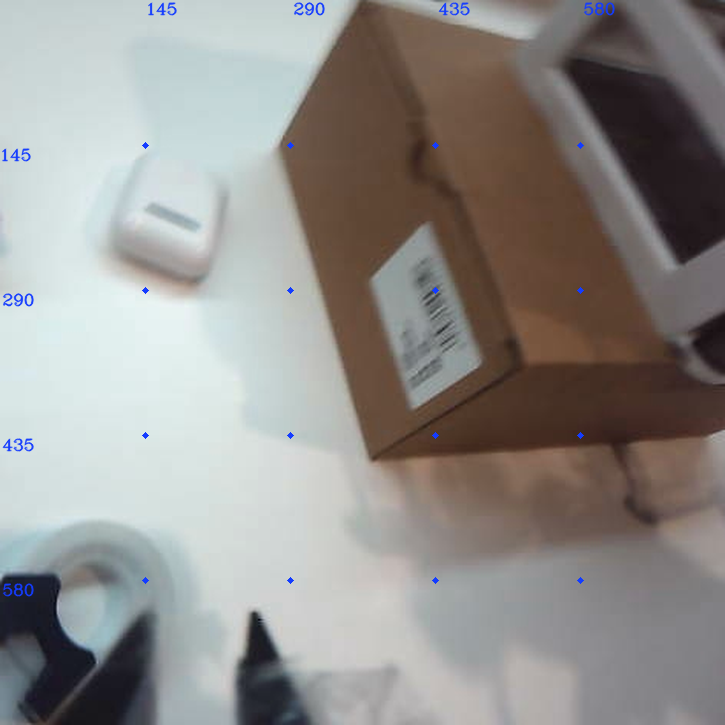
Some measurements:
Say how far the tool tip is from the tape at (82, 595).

roughly 14.1 centimeters

